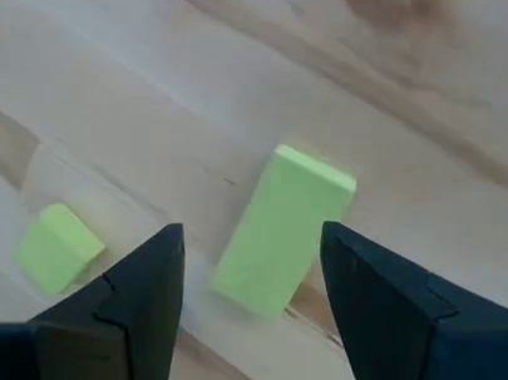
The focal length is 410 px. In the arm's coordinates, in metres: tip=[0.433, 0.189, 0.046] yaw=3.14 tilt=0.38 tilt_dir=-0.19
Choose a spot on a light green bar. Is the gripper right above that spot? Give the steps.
Light green bar: at (282, 231)
Where the gripper would land: (291, 189)
Gap right in the picture ≈ -0.003 m
Gap up in the picture ≈ -0.017 m
Picture right, in the arm's axes = (cos(yaw), sin(yaw)) = (cos(3.14), sin(3.14)) = (-1.000, 0.002)
Picture up, in the arm's axes = (-sin(yaw), cos(yaw)) = (-0.002, -1.000)
Move = gap right × picture right + gap up × picture up = -0.003 × (-1.000, 0.002) + (-0.017) × (-0.002, -1.000) = (0.003, 0.017) m
Goal = tip + move = (0.433, 0.189) + (0.003, 0.017) = (0.436, 0.206) m
Length of the move = √(0.003² + 0.017²) = 0.017 m
Lined up (within 0.02 m)? 0.017 < 0.02, so yes
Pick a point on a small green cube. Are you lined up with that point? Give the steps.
Small green cube: at (58, 246)
Where the gripper would land: (291, 189)
Gap right in the picture ≈ -0.103 m
Gap up in the picture ≈ -0.037 m
Picture right, in the arm's axes = (cos(yaw), sin(yaw)) = (cos(3.14), sin(3.14)) = (-1.000, 0.002)
Picture up, in the arm's axes = (-sin(yaw), cos(yaw)) = (-0.002, -1.000)
Move = gap right × picture right + gap up × picture up = -0.103 × (-1.000, 0.002) + (-0.037) × (-0.002, -1.000) = (0.103, 0.037) m
Goal = tip + move = (0.433, 0.189) + (0.103, 0.037) = (0.536, 0.226) m
Length of the move = √(0.103² + 0.037²) = 0.109 m
Lined up (within 0.02 m)? 0.109 ≥ 0.02, so no
